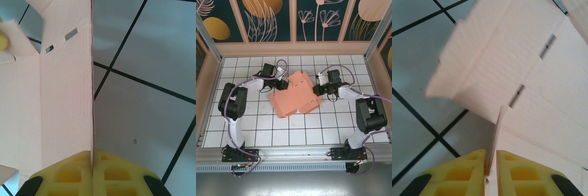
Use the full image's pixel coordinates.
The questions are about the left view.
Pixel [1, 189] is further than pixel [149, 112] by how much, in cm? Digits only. 4.3
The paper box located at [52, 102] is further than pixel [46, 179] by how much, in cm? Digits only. 8.9
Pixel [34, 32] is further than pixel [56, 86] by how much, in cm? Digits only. 11.3
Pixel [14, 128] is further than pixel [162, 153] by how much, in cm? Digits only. 4.6
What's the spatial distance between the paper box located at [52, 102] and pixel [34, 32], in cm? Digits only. 16.6
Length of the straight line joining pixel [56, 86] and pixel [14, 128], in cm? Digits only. 10.1
